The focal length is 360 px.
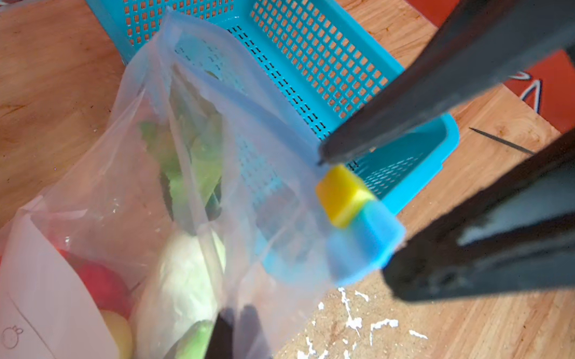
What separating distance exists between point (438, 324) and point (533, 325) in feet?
0.387

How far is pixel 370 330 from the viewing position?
39.4 cm

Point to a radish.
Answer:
(179, 289)

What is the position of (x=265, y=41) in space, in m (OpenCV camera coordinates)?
(-0.033, -0.187, 0.503)

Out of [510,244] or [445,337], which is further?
[445,337]

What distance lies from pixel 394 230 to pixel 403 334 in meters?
0.365

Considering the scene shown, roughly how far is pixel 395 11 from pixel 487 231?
2.173 ft

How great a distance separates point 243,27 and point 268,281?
0.478m

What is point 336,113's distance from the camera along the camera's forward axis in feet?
1.575

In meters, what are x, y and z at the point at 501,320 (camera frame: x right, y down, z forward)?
(0.222, 0.135, 0.452)

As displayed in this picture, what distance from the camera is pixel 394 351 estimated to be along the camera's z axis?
0.394 metres

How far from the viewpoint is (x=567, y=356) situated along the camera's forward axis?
462 mm

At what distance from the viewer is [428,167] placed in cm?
36.2

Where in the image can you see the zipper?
(249, 99)

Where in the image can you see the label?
(44, 333)

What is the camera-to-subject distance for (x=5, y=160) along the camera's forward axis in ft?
1.061

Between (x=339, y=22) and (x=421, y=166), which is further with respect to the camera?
(x=339, y=22)

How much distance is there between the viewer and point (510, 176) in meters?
0.096

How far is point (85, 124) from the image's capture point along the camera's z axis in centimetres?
36.8

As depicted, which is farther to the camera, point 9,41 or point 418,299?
point 9,41
